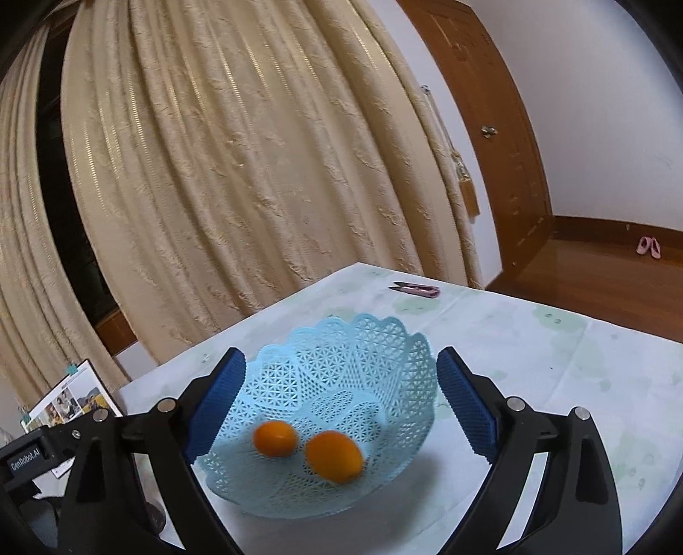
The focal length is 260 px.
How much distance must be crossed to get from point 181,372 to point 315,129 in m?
0.714

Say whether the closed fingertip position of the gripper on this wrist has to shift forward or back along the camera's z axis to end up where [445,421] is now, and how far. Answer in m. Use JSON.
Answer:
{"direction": "forward", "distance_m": 0.044}

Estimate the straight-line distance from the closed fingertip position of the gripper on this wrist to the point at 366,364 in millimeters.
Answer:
139

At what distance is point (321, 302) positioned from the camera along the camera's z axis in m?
0.484

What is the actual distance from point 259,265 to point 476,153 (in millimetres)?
1219

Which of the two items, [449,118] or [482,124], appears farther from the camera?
[482,124]

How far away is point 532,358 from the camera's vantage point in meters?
0.180

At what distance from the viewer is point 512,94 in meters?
1.290

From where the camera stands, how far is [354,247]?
832mm

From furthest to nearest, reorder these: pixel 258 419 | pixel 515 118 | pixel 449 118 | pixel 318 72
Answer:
pixel 515 118 → pixel 449 118 → pixel 318 72 → pixel 258 419

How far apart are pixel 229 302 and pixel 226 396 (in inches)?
28.15

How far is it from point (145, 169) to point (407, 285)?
2.289 ft

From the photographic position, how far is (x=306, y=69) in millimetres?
645

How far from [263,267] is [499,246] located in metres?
1.309

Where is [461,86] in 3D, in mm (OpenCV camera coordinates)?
(687, -1085, 1051)

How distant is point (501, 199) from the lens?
4.222 feet

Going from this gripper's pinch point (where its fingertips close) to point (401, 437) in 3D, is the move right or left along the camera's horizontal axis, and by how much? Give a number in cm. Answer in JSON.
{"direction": "right", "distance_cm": 4.5}

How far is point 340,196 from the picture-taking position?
2.491 ft

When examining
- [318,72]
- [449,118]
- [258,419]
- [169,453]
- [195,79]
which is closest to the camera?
[169,453]

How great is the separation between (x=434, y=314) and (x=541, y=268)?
1711 millimetres

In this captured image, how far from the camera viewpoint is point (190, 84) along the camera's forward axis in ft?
1.749

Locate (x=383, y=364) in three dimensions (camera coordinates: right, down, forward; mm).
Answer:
(43, 81, 239)

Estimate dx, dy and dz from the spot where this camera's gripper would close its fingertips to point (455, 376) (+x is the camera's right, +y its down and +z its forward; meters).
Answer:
(0.044, 0.001, -0.039)

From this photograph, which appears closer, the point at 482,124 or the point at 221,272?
the point at 221,272

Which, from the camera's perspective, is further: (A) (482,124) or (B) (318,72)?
(A) (482,124)

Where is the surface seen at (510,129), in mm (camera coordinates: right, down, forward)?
(1174, -1025, 1284)

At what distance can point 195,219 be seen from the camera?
0.658 metres
